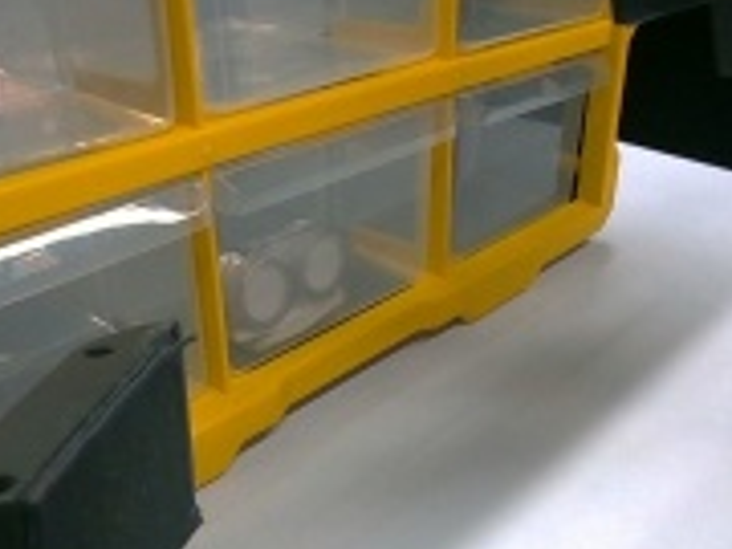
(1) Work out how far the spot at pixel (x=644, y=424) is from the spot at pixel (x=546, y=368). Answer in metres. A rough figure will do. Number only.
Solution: 0.05
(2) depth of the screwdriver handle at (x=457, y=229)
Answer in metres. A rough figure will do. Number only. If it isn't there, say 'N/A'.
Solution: N/A
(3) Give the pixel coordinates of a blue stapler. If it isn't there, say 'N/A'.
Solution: N/A
